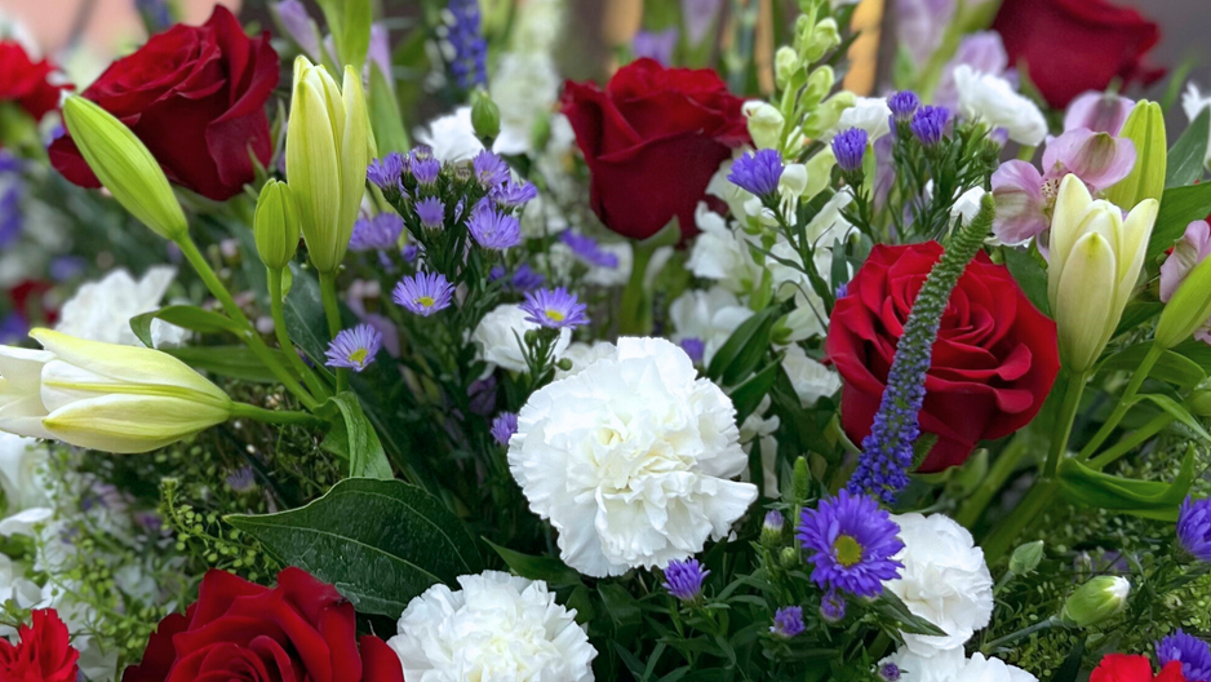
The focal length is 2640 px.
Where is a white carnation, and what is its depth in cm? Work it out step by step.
Location: (630, 457)
Opposite edges: (509, 451), (746, 468)
Size in the image = sqrt((746 - 509)^2 + (468 - 451)^2) = 238 px
Physical size ≈ 7.3 cm
Distance from the camera = focal length * physical size / size in the image = 2640 * 7.3 / 238 = 81.0 cm
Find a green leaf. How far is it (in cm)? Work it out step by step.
Location: (369, 541)
Opposite edges: (231, 525), (479, 557)
Size in the image = sqrt((479 - 231)^2 + (557 - 525)^2) = 250 px
Physical size ≈ 7.9 cm
Distance from the camera = focal length * physical size / size in the image = 2640 * 7.9 / 250 = 83.4 cm
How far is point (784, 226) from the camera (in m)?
0.85
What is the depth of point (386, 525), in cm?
83.4
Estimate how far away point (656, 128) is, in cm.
89.8
